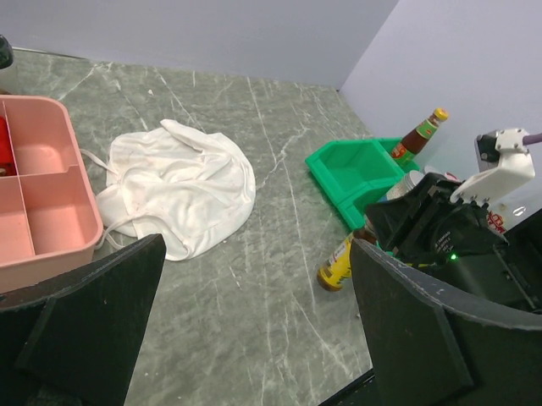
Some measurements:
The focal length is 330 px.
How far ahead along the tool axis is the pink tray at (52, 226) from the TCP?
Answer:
6.1 in.
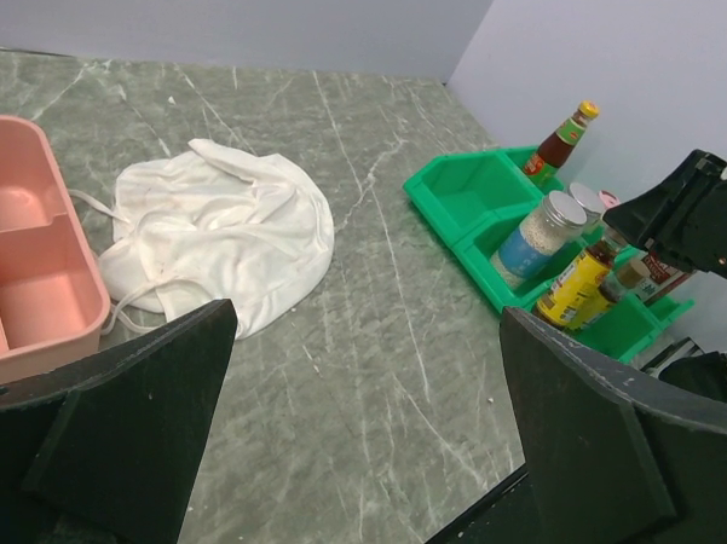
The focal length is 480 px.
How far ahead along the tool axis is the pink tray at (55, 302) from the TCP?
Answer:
5.6 in.
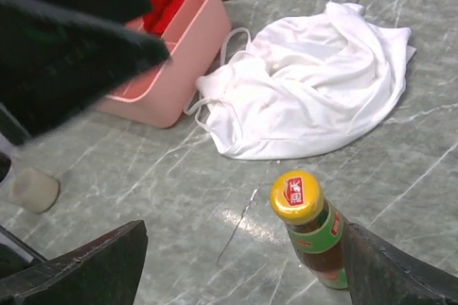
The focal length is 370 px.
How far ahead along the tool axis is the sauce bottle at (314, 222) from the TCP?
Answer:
2.0 in.
